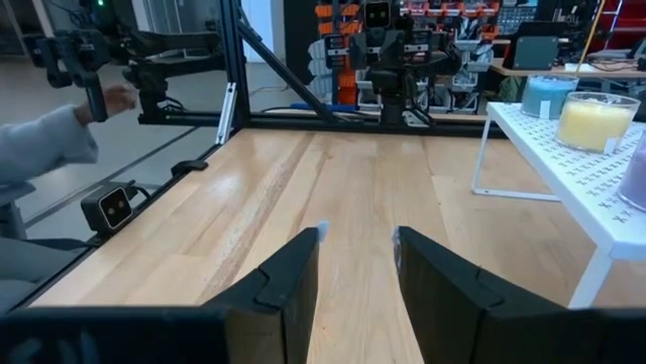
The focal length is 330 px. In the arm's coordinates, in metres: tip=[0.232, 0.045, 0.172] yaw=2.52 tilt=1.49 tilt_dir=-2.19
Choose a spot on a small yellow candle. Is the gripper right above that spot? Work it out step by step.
Small yellow candle: pixel (596, 122)
Spot straight below the gripper: below the picture
Gap right in the picture ≈ 0.218 m
Gap up in the picture ≈ 0.178 m
Picture right, in the arm's axes = (cos(yaw), sin(yaw)) = (cos(2.52), sin(2.52)) = (-0.813, 0.582)
Picture up, in the arm's axes = (-sin(yaw), cos(yaw)) = (-0.582, -0.813)
Move = gap right * picture right + gap up * picture up = 0.218 * (-0.813, 0.582) + 0.178 * (-0.582, -0.813) = (-0.281, -0.018) m
New position = tip + move = (0.232, 0.045) + (-0.281, -0.018) = (-0.049, 0.027) m
Distance to move = sqrt((-0.281)^2 + (-0.018)^2) = 0.282 m
Lined up (within 0.02 m)? 0.282 >= 0.02, so no
